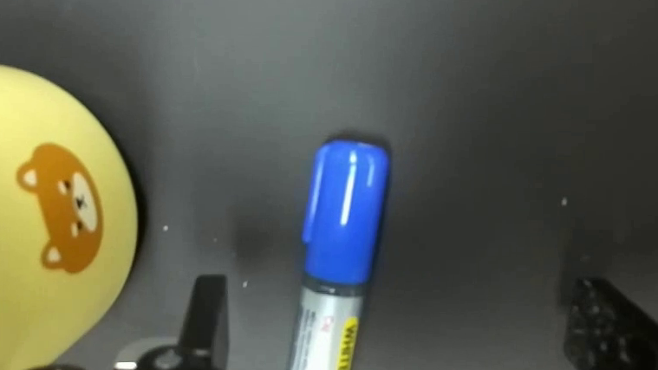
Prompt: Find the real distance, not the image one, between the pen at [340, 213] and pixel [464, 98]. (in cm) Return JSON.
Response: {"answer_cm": 4.5}

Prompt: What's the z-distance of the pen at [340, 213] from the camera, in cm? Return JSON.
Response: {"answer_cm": 17.0}

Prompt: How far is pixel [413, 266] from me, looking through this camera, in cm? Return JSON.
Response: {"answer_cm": 18.3}

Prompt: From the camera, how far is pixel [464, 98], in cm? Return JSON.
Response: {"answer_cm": 17.5}

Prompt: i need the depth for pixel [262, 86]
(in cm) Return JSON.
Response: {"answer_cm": 18.0}

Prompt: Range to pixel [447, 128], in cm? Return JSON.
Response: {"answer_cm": 17.6}

